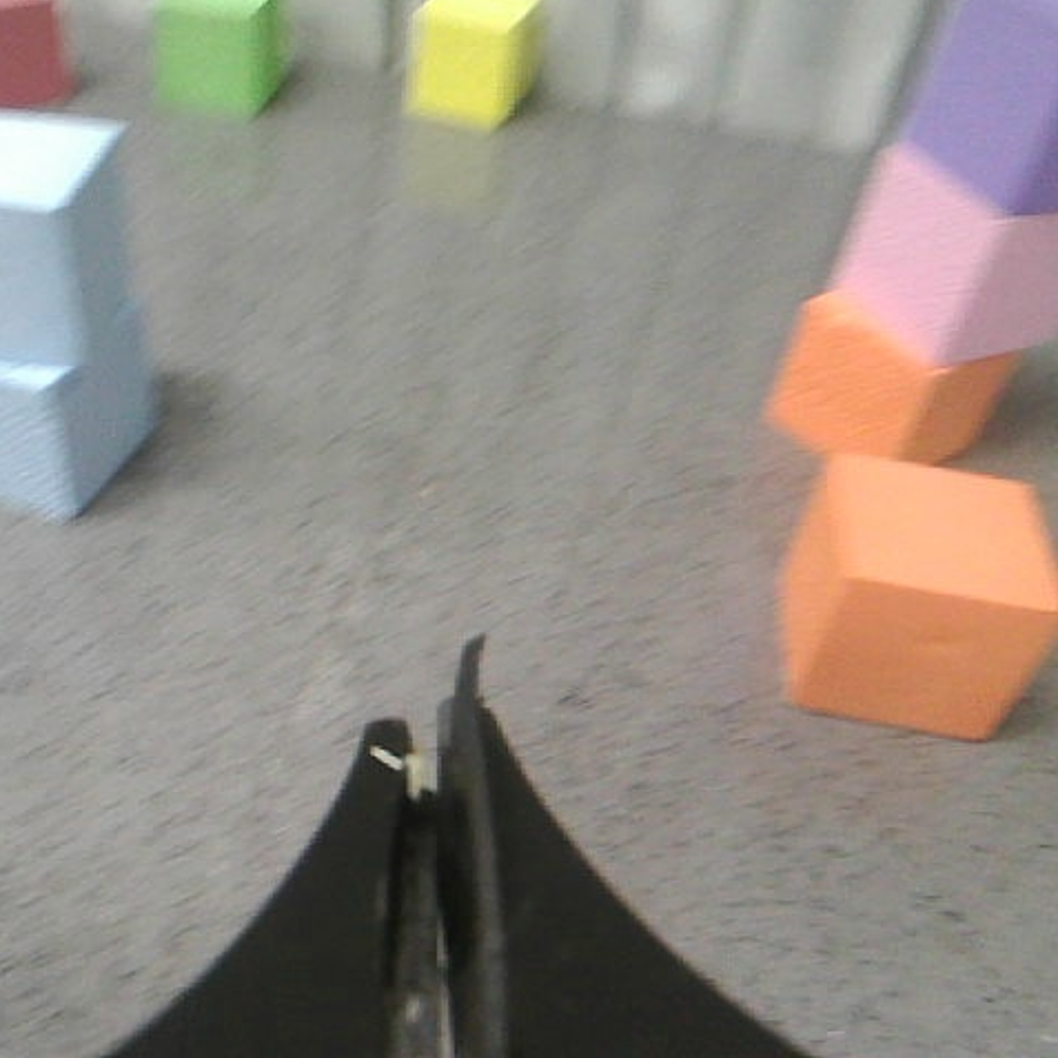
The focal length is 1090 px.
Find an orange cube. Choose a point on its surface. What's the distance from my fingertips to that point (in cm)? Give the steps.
Where the fingertips would meet: at (440, 799), depth ≈ 11.7 cm
Orange cube: at (923, 586), depth ≈ 31.7 cm
Ahead = object depth - fingertip depth = 31.7 - 11.7 = 20.0 cm
Right of the fingertips ≈ 14.5 cm
Down from the fingertips ≈ -0.7 cm
Total distance = √(ahead² + right² + down²) = √(20.0² + 14.5² + (-0.7)²) = 24.7 cm
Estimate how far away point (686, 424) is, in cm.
47.0
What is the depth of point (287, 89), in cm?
70.6
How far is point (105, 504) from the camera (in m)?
0.409
